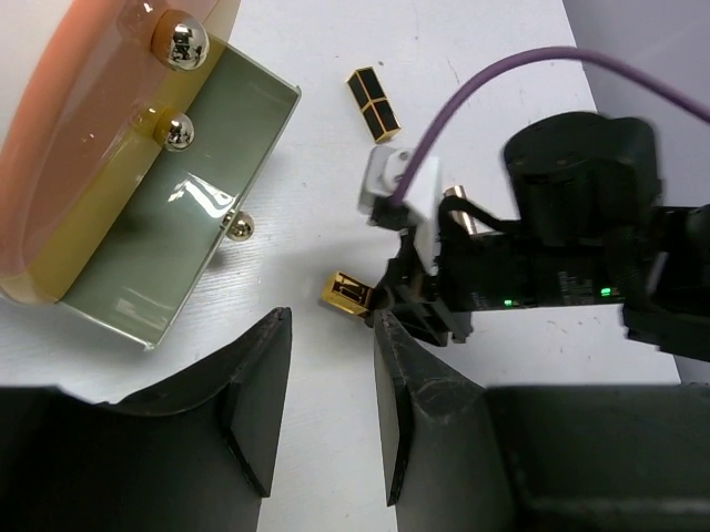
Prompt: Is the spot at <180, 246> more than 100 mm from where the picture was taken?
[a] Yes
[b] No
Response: a

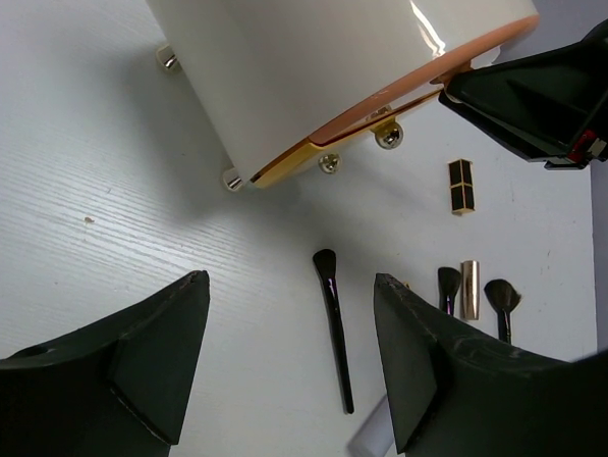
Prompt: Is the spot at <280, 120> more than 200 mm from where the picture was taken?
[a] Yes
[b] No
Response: a

